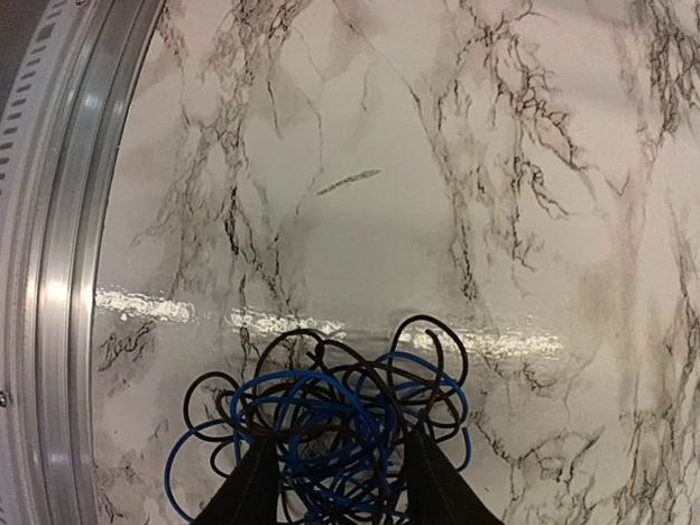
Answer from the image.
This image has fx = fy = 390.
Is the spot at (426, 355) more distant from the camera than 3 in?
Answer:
yes
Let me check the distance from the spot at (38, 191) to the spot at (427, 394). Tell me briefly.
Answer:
Around 9.3 in, point to point.
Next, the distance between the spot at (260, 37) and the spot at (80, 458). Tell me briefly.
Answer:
Estimated: 9.7 in.
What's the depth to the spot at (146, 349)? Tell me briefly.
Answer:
6.3 in.
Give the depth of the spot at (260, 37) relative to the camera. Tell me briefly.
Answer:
Roughly 6.8 in.
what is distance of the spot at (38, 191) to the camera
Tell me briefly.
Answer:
6.9 in from the camera.
